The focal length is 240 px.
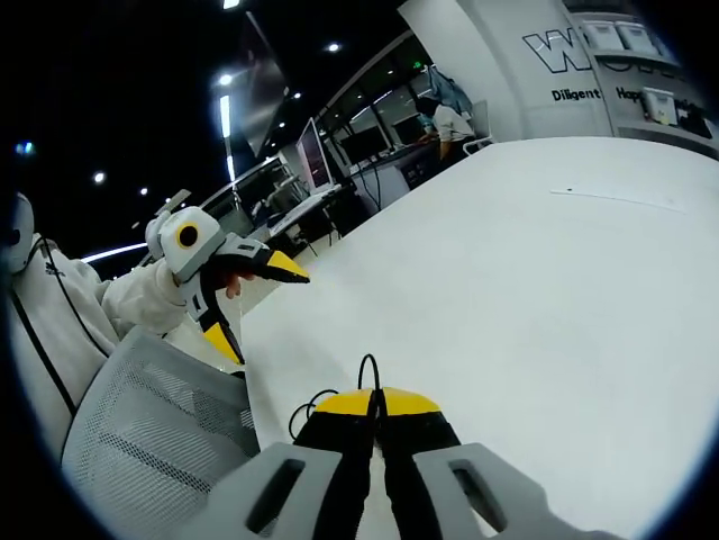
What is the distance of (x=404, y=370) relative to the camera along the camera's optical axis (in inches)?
8.02

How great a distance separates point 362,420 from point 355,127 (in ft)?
15.601

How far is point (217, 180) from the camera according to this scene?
4126mm

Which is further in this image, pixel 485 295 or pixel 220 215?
pixel 220 215

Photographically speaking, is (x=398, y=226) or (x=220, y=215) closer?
(x=398, y=226)

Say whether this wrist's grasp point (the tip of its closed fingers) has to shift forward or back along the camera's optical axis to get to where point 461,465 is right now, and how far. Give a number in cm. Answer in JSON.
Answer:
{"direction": "back", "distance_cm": 8.0}

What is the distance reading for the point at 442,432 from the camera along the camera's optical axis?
0.064 m

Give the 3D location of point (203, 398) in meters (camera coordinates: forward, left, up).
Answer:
(0.229, 0.220, -0.162)

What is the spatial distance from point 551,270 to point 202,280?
384mm

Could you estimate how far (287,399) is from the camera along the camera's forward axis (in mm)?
235

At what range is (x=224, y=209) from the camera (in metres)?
4.325

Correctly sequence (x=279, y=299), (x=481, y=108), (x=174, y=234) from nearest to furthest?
(x=174, y=234), (x=279, y=299), (x=481, y=108)

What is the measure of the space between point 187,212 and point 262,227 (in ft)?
12.178

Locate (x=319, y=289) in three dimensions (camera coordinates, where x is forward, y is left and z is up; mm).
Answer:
(430, 91, -24)

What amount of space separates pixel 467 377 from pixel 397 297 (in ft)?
0.494

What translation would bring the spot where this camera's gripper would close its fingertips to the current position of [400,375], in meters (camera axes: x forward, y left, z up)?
(0.076, -0.024, -0.027)

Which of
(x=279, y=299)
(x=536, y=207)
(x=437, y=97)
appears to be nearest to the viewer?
(x=536, y=207)

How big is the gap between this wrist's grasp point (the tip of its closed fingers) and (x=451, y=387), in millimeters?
78

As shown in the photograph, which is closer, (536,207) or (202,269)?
(202,269)

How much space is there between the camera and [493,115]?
1553mm

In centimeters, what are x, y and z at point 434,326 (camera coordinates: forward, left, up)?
(23.1, -6.5, -5.1)

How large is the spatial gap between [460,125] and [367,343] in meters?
2.112

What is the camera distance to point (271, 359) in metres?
0.316

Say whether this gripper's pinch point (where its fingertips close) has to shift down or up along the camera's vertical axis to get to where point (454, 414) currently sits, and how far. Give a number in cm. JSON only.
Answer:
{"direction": "down", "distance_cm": 4.0}

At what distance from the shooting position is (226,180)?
14.188 ft

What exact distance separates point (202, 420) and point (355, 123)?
15.526 ft

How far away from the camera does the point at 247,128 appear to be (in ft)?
2.462
